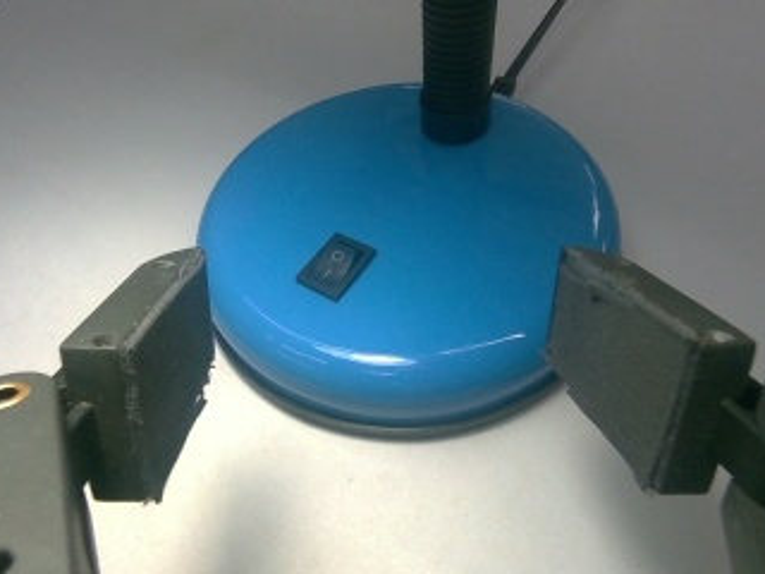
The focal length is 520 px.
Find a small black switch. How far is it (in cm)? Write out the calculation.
Pixel: (338, 264)
Opposite edges: (315, 291), (355, 243)
Span in the image = √((355 − 315)² + (291 − 243)²) = 62 px
Physical span ≈ 1.9 cm
Distance = focal length × physical span / span in the image = 520 × 1.9 / 62 = 15.9 cm
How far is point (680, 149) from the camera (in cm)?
19.5
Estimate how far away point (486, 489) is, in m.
0.134
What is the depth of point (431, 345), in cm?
13.6
